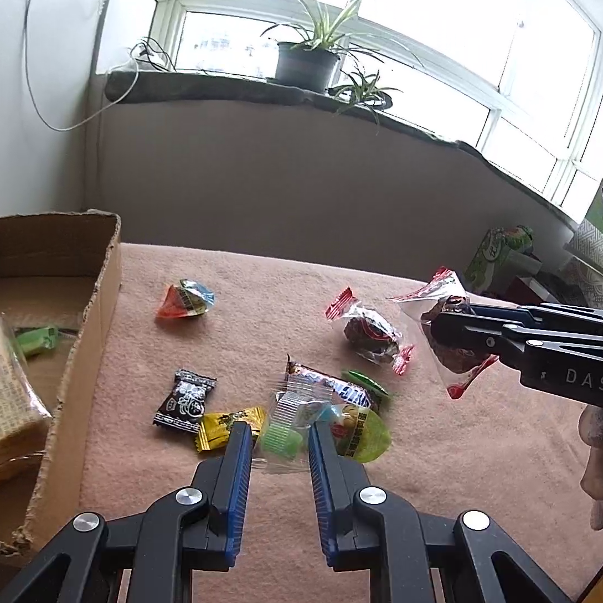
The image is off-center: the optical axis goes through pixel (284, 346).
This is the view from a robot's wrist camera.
Report x, y, z in centimeters for the green round pack, relative to the camera, with axes x right, y up, z forward.
Answer: (5.1, -5.2, 20.5)
